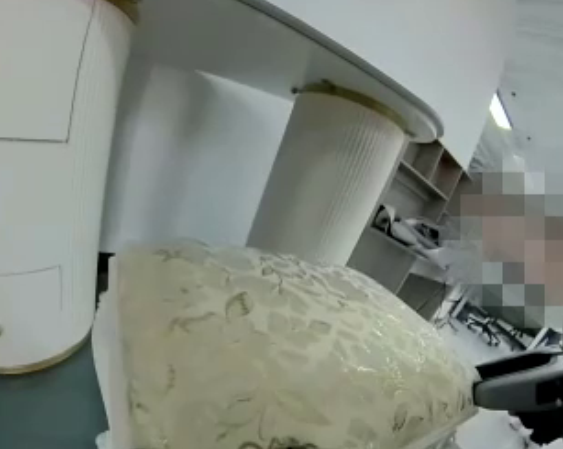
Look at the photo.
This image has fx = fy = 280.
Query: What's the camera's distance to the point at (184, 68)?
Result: 77.4 centimeters
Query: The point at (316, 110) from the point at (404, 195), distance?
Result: 99.4 centimeters
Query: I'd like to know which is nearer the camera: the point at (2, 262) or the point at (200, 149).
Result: the point at (2, 262)
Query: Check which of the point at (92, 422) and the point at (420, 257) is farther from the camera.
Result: the point at (420, 257)
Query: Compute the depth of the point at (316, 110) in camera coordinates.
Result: 64.4 centimeters
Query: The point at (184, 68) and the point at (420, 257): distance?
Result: 103.9 centimeters
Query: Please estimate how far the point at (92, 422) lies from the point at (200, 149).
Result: 81.1 centimeters
